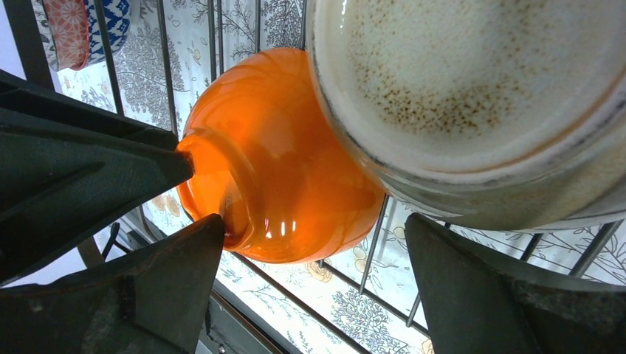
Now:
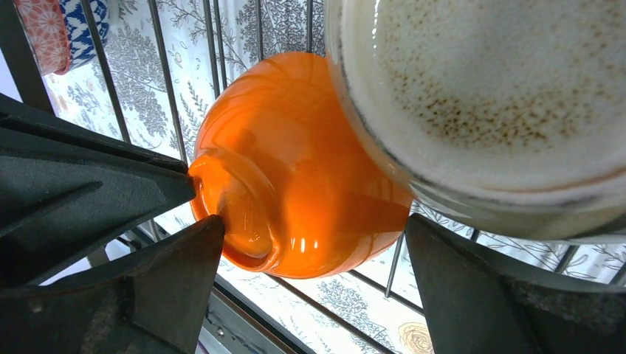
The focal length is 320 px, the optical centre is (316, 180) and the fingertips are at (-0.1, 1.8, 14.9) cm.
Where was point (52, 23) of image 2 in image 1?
[73, 14]
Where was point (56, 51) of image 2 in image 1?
[75, 44]
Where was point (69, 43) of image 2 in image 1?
[89, 36]
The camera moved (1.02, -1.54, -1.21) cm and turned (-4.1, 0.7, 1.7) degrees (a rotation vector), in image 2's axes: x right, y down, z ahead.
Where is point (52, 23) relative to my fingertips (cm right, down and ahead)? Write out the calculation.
Same point in image 1: (73, 14)
Lens distortion: small
Without the rotation = (73, 14) rotated by (4.1, -0.7, -1.7) degrees = (51, -10)
Shift in y = -10 - 23 = -33 px
Pixels from centre = -10 - 180 = -190 px
Depth = (focal length * move down - pixels from centre * move ahead) / shift = (320 * (-1.54) - (-190) * (-1.21)) / (-33) = (-492.8 - 229.9) / (-33) = -722.7 / (-33) = 21.9 cm
Right of the camera ≈ -18.3 cm
Down from the camera ≈ -10.9 cm
From the fingertips = (right, down, depth) - fingertips = (-18.3, -10.9, 21.9) - (-0.1, 1.8, 14.9) = (-18.2, -12.7, 7.0) cm
Between the fingers? no
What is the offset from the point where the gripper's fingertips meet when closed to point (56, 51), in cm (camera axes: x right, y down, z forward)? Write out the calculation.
Same point in image 1: (75, 44)
Lens distortion: small
Without the rotation = (75, 44) rotated by (4.1, -0.7, -1.7) degrees = (56, 22)
Shift in y = 22 - 51 = -29 px
Pixels from centre = 22 - 180 = -158 px
Depth = (focal length * move down - pixels from centre * move ahead) / shift = (320 * (-1.54) - (-158) * (-1.21)) / (-29) = (-492.8 - 191.18) / (-29) = -683.98 / (-29) = 23.6 cm
Right of the camera ≈ -19.4 cm
Down from the camera ≈ -9.6 cm
From the fingertips = (right, down, depth) - fingertips = (-19.4, -9.6, 23.6) - (-0.1, 1.8, 14.9) = (-19.3, -11.4, 8.7) cm
Between the fingers? no
